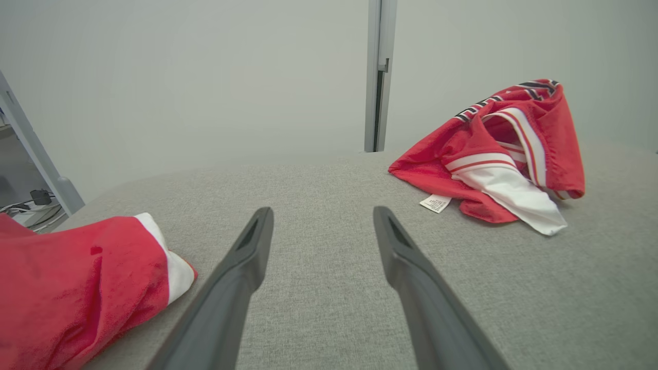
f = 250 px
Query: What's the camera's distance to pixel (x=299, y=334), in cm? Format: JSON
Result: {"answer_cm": 18.0}
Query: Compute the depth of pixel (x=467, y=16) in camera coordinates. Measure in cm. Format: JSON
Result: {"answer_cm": 61.1}
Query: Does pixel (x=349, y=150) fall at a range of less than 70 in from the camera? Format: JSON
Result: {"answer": true}
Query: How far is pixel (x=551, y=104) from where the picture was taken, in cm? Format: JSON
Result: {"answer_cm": 27.1}
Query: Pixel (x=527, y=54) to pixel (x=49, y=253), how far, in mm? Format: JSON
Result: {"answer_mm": 978}
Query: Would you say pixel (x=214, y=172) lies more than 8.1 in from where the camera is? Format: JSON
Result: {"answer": true}
